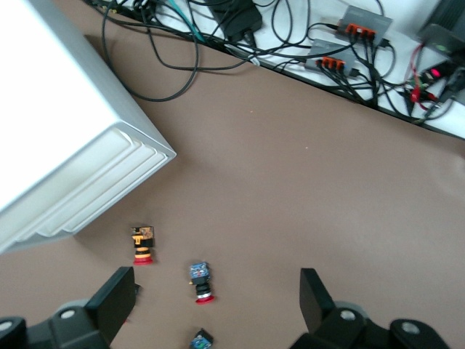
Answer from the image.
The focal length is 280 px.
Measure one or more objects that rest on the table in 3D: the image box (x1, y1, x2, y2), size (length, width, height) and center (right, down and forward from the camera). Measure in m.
1. small toy figure: [190, 262, 214, 305]; [0.080, 0.036, 0.030]; [-0.062, 0.217, 0.567] m

